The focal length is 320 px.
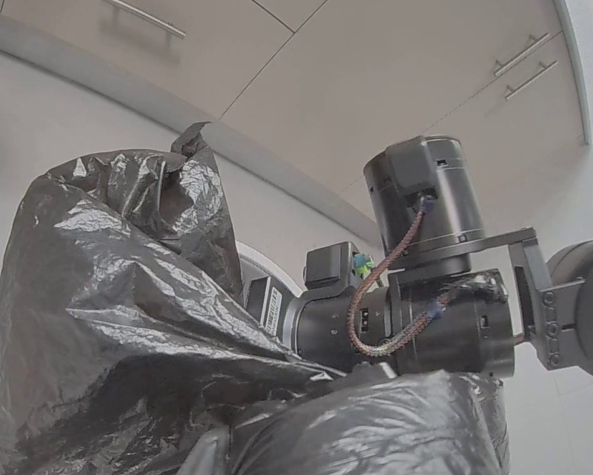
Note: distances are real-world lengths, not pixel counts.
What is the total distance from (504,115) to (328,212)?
0.546 metres

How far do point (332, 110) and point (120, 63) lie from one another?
16.36 inches

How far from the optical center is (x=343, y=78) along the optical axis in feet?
1.963

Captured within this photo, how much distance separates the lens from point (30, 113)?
1.381 feet

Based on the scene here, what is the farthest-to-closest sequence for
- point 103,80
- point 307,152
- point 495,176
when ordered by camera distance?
point 495,176 → point 307,152 → point 103,80

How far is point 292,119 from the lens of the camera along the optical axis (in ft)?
2.156

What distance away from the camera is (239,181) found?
772 mm

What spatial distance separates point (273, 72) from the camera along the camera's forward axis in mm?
566

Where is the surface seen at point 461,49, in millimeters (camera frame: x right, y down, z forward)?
(330, -360, 567)

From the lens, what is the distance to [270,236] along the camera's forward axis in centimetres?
75.3

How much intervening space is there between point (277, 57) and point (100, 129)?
0.352 meters

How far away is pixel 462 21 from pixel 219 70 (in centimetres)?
45.4

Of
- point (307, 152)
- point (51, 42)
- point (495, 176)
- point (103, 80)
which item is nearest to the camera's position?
point (51, 42)

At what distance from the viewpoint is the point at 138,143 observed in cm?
58.5

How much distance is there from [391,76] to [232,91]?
0.307 metres

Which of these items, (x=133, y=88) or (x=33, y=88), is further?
(x=133, y=88)

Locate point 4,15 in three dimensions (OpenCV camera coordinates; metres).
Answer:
(-0.456, -0.395, 0.339)

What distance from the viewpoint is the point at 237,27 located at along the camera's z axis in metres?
0.485

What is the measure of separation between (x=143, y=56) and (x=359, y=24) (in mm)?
376

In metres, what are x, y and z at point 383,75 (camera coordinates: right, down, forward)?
(0.177, -0.311, 0.604)

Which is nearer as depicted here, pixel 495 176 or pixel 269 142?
pixel 269 142

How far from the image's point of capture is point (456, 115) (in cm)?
69.8

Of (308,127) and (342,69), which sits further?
(308,127)
